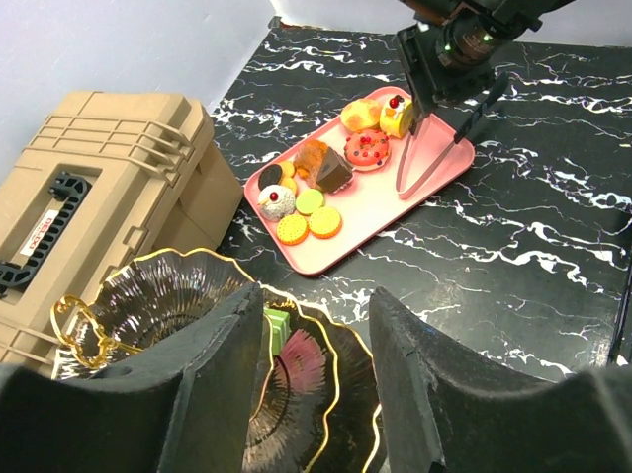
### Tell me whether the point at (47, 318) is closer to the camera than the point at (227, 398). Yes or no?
no

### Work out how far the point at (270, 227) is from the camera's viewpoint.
64.2 cm

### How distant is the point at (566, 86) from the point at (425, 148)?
22.3 cm

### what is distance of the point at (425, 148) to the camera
63.3 cm

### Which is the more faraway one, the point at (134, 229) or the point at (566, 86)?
the point at (566, 86)

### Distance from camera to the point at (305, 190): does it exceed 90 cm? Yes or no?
no

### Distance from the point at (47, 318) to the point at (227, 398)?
40.0 cm

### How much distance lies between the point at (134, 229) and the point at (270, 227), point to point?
21.5 cm

